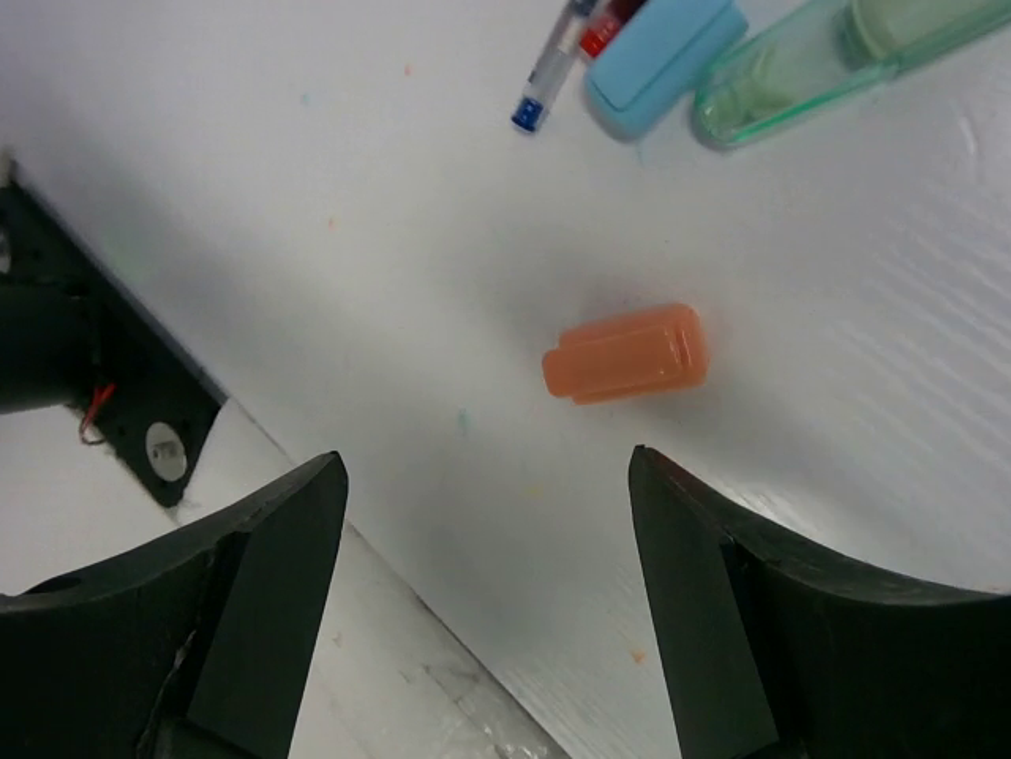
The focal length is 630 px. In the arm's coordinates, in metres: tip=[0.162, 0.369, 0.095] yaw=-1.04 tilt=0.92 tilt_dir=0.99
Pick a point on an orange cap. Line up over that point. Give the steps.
Orange cap: pixel (648, 351)
Spot straight below the gripper: (587, 429)
Offset right in the image ≈ 0.025 m
Offset up in the image ≈ 0.026 m
Image right, in the arm's axes = (cos(yaw), sin(yaw)) = (cos(-1.04), sin(-1.04)) = (0.506, -0.862)
Image up, in the arm's axes = (-sin(yaw), cos(yaw)) = (0.862, 0.506)
Move = offset right · image right + offset up · image up = 0.025 · (0.506, -0.862) + 0.026 · (0.862, 0.506) = (0.035, -0.008) m
Goal = tip + move = (0.162, 0.369) + (0.035, -0.008) = (0.197, 0.361) m
Length of the move = √(0.035² + (-0.008)²) = 0.036 m
Lined up before the move (within 0.02 m)? 0.036 ≥ 0.02, so no
